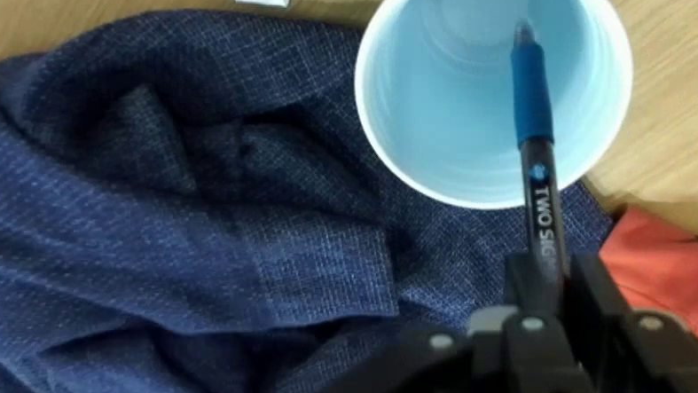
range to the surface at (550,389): 0.095m
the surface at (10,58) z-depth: 0.364m
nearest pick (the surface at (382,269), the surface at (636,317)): The surface at (636,317)
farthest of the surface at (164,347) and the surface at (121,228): The surface at (164,347)
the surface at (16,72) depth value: 0.351m
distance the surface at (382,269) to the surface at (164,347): 0.142m
